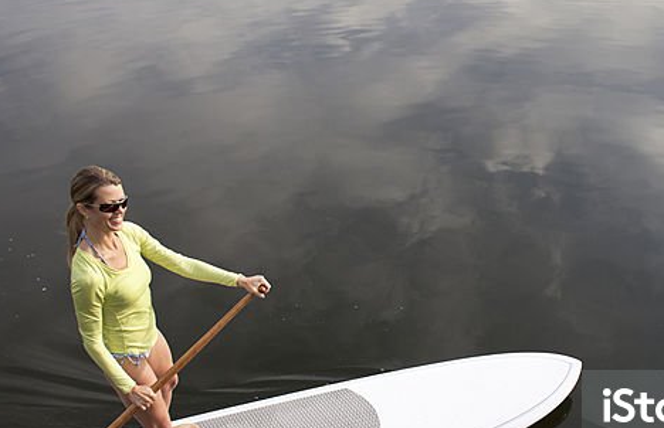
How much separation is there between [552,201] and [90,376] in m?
6.37

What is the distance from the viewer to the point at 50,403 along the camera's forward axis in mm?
6478

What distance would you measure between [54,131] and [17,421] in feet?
22.2

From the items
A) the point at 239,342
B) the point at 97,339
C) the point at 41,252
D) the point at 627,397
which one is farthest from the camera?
the point at 41,252

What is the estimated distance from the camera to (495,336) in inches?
269

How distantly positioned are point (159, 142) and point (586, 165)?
7.11m

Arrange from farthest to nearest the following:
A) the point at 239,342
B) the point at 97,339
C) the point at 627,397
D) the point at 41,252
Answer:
the point at 41,252, the point at 239,342, the point at 627,397, the point at 97,339

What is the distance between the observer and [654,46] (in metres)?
14.6

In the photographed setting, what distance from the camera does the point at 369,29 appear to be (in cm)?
1620

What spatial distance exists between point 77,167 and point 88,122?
170cm

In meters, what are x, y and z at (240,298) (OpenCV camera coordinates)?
(-1.02, 1.03, 7.73)

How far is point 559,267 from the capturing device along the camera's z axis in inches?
305

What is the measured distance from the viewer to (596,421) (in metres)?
5.71

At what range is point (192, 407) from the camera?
6.33 m

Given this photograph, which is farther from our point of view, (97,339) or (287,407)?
(287,407)

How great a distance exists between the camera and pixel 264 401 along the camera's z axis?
614 cm

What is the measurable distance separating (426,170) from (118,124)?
564 centimetres

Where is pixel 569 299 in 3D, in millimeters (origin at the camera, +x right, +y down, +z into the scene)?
(2896, 1043, 7233)

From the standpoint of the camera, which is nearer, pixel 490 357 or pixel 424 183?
pixel 490 357

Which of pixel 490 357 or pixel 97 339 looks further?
pixel 490 357

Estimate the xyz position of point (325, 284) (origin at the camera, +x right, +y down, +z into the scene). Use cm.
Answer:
(-3, 88, 779)

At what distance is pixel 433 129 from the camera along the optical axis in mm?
11257

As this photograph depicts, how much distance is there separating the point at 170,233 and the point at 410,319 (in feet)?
12.0
